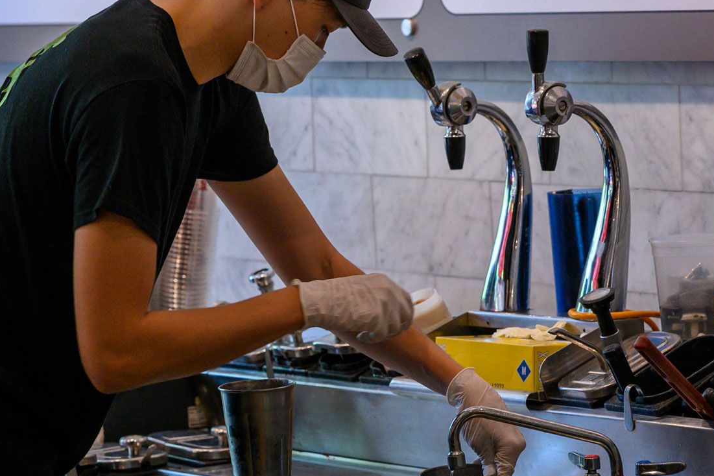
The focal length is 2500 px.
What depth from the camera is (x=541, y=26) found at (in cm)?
462

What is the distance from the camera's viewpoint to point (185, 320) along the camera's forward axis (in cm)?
274

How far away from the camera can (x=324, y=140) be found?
18.2 feet

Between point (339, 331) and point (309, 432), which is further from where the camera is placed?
point (309, 432)

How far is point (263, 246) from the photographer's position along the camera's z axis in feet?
11.7

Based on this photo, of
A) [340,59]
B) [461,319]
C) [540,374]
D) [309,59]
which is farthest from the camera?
[340,59]

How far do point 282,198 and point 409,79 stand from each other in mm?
1718

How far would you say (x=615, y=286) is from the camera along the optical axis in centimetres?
406

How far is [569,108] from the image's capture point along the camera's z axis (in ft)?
12.9

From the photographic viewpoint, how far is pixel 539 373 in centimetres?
358

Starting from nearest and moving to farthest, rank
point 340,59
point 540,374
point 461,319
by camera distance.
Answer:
point 540,374
point 461,319
point 340,59

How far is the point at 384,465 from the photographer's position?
396cm

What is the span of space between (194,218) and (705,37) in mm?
1226

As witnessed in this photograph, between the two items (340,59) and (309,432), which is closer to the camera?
(309,432)

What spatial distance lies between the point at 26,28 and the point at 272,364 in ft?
7.86

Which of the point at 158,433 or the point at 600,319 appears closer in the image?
the point at 600,319

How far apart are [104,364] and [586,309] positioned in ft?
4.55

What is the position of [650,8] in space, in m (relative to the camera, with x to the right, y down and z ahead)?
(0.51, -0.40, 4.31)

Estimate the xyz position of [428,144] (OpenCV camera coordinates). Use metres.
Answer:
(0.15, -0.19, 5.16)

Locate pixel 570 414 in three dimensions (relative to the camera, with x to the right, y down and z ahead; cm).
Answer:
(30, 25, 348)

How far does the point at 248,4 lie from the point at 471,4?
76.9 inches

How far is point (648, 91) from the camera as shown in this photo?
4.45 m

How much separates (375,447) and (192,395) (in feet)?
2.11
